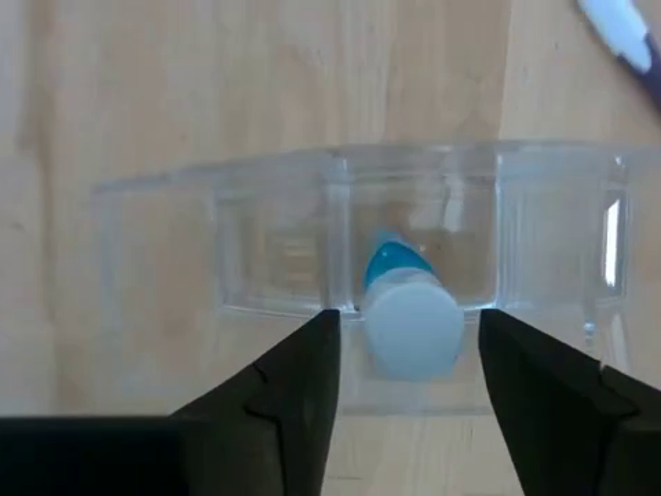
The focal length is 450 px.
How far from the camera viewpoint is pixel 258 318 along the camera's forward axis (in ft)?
0.644

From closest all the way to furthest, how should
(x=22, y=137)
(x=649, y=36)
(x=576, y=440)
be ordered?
(x=576, y=440)
(x=649, y=36)
(x=22, y=137)

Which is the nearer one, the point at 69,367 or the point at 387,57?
the point at 387,57

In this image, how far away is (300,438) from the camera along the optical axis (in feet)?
0.222

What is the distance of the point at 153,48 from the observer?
0.186 m

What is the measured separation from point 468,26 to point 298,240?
11.2 centimetres

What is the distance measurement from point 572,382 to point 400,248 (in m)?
0.104

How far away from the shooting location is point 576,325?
186mm

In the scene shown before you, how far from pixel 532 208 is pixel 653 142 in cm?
5.7

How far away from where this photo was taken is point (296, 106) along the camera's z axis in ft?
0.603

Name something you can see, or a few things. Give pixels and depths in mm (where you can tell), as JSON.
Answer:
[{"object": "clear plastic cup", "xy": [422, 262]}, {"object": "white-capped tube", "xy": [409, 320], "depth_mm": 101}]

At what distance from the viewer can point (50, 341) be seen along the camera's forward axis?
0.205 m

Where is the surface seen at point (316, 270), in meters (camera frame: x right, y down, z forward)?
(-0.006, 0.010, 0.192)

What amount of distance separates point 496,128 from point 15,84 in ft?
0.653

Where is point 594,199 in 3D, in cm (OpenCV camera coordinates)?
(11.2, -2.1, 17.8)

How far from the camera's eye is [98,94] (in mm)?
190

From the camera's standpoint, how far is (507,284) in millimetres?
186

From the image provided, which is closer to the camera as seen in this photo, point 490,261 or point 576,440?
point 576,440
